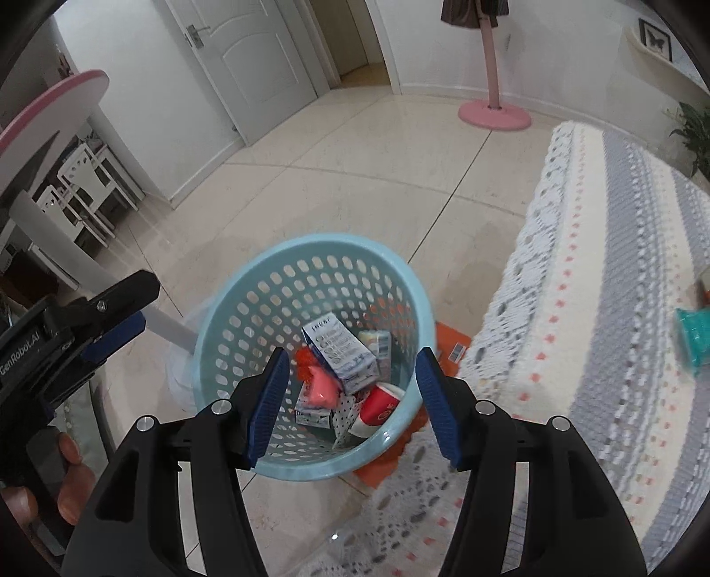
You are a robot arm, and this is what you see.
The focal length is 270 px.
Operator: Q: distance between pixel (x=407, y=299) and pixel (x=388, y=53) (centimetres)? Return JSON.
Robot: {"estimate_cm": 172.1}
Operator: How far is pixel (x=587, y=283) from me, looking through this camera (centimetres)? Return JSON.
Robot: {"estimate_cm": 13.3}
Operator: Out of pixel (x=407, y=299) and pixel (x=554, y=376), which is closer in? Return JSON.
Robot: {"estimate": "pixel (x=554, y=376)"}
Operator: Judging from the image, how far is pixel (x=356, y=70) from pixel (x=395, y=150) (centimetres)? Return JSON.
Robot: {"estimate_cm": 211.2}
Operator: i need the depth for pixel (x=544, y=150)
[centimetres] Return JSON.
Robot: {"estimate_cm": 79.6}
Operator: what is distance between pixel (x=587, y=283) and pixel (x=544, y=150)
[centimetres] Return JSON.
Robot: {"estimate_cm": 105.2}
